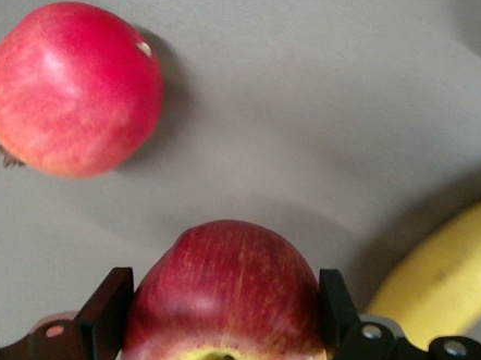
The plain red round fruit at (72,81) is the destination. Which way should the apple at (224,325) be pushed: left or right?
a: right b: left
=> b
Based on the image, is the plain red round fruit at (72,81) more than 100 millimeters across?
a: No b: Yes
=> a
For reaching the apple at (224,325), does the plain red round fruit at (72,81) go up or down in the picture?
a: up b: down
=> b
